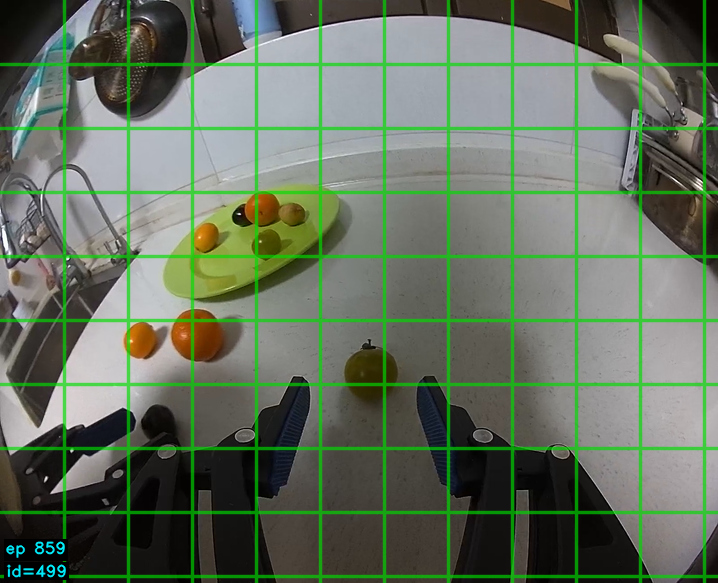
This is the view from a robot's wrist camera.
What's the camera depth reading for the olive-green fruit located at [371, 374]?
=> I'd say 13.4 cm.
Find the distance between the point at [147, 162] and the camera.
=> That's 33.8 cm.
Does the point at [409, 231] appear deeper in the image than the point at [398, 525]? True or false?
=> true
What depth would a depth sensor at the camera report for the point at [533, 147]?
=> 30.5 cm or so.
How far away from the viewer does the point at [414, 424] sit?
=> 13.4 cm or so.
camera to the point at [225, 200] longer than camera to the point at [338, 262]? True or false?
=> true
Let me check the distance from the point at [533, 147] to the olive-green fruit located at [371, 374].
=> That's roughly 40.8 cm.
